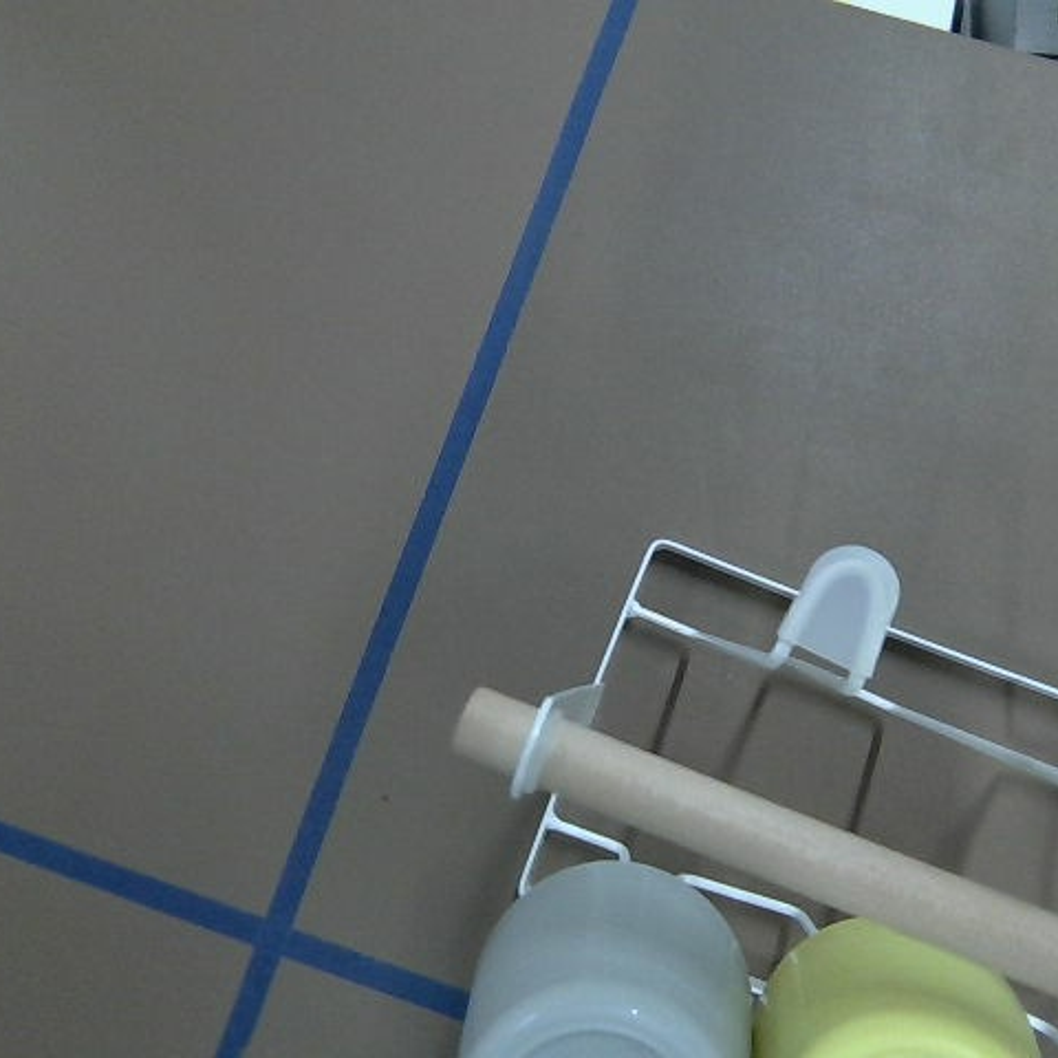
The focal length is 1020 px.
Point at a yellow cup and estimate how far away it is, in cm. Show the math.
Pixel: (862, 990)
Endpoints: (768, 988), (1010, 988)
Span in pixels = 1010 - 768 = 242 px
Real span ≈ 5.4 cm
Depth = focal length · real span / span in pixels = 1020 · 5.4 / 242 = 22.8 cm
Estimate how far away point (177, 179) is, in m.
0.398
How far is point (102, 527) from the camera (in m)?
0.377
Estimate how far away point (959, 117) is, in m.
0.394
